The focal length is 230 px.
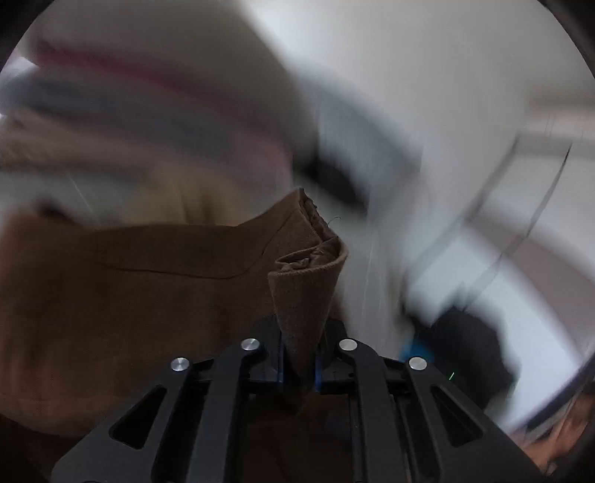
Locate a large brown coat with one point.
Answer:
[123, 297]

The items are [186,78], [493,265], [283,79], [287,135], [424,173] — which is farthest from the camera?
[424,173]

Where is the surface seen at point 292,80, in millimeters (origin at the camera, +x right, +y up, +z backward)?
(-10, 364, -418)

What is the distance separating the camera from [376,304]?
0.576 m

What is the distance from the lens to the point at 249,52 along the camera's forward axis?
1.009ft

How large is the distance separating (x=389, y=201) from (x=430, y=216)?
411 millimetres

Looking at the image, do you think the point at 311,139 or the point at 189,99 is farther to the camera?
the point at 311,139

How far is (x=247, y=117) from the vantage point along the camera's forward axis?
450 millimetres

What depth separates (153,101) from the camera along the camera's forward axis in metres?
0.288

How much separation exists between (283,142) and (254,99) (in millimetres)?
179

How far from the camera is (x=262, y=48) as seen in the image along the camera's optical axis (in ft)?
1.030

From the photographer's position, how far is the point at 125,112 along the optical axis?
0.268 metres

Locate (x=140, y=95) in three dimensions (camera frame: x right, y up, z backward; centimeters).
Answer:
(-26.4, 25.3, -26.2)

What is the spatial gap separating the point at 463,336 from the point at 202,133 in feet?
2.774

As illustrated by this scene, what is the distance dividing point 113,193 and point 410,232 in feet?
6.582

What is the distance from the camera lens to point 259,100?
42.9cm

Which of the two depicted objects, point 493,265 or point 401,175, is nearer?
point 493,265

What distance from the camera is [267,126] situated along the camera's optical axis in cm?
50.7
